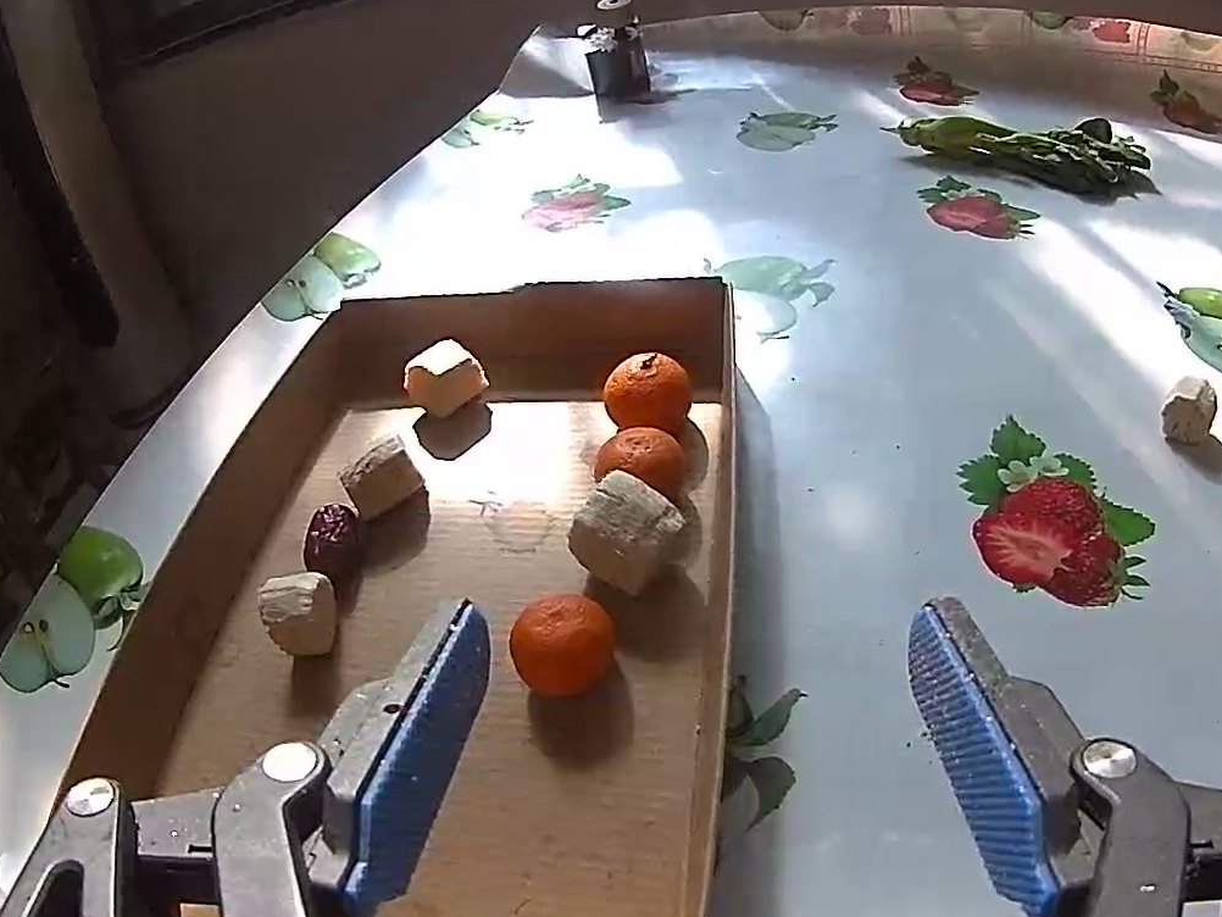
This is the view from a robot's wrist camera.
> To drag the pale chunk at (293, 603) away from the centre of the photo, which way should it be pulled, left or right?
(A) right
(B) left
B
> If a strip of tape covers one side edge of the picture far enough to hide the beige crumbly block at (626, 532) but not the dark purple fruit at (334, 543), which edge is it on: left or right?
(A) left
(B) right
B
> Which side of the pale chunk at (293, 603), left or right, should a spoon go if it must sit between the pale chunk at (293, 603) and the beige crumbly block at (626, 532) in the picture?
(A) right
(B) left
A
